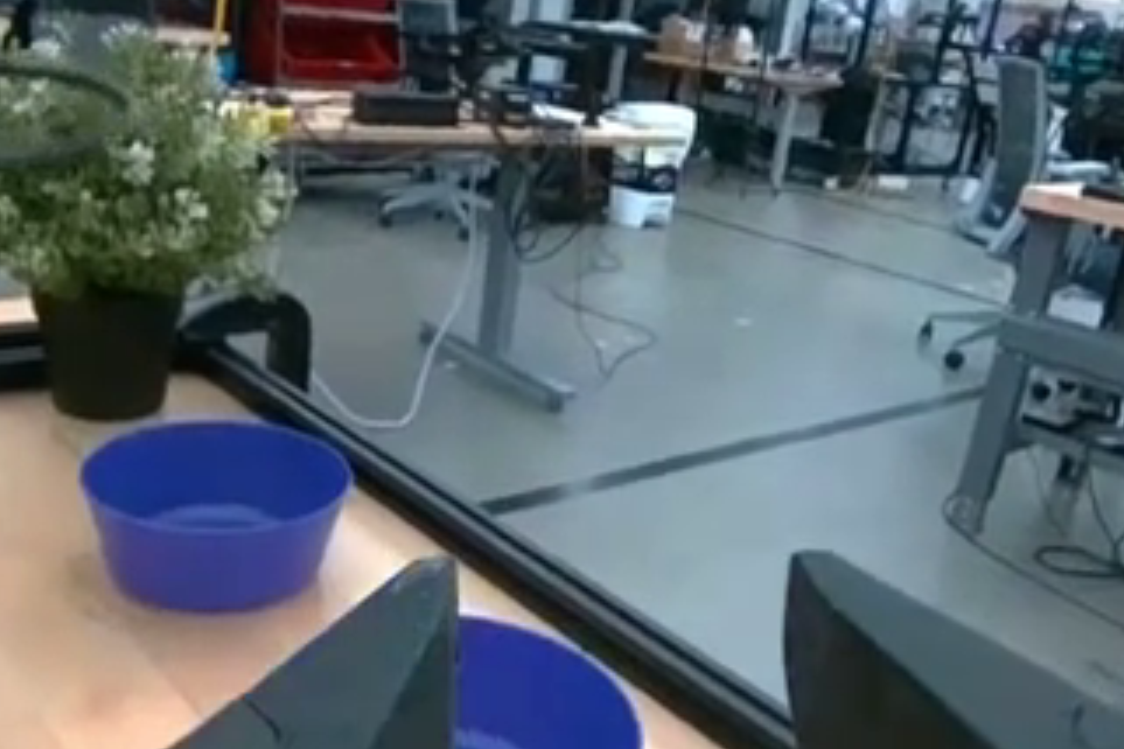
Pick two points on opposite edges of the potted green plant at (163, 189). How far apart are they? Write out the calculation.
True span ~ 15.6 cm
Opposite edges: (11, 276), (267, 131)
Apparent span = sqrt((267 - 11)**2 + (276 - 131)**2) = 294 px
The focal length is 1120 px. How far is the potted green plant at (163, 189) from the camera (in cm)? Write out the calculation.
Depth = focal length * true span / apparent span = 1120 * 15.6 / 294 = 59.4 cm
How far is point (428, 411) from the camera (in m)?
3.107
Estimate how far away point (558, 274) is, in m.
4.573
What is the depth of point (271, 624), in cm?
48.6
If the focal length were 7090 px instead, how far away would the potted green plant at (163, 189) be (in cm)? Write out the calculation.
Depth = focal length * true span / apparent span = 7090 * 15.6 / 294 = 376.2 cm
